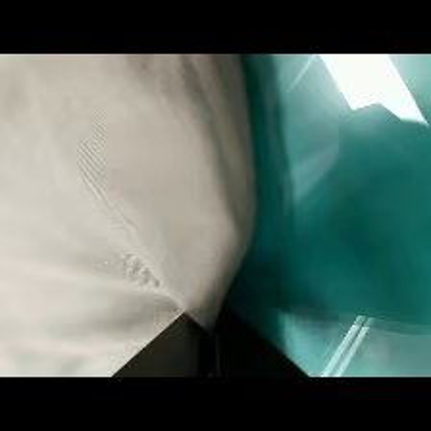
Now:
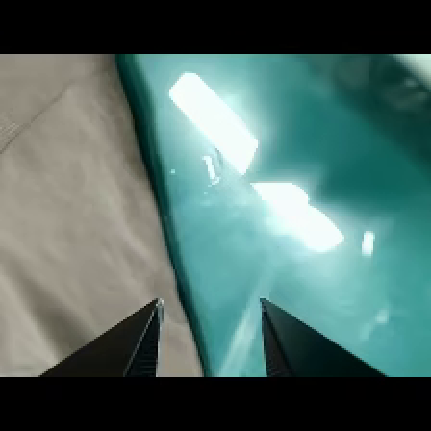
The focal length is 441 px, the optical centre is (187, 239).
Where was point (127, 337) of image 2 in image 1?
on the gripper
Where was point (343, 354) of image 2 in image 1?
on the gripper
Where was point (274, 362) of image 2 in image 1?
on the gripper
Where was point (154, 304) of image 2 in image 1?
on the gripper
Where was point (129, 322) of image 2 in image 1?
on the gripper
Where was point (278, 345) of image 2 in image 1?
on the gripper
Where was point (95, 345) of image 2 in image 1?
on the gripper
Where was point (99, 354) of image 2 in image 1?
on the gripper
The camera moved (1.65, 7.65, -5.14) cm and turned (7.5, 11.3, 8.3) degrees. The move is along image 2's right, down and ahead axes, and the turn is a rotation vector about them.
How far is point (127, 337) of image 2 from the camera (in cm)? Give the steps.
In image 1: it moves with the camera, so can't triangulate
Estimated depth ≈ 15.3 cm
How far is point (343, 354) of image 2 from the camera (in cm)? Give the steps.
In image 1: it moves with the camera, so can't triangulate
Estimated depth ≈ 13.8 cm
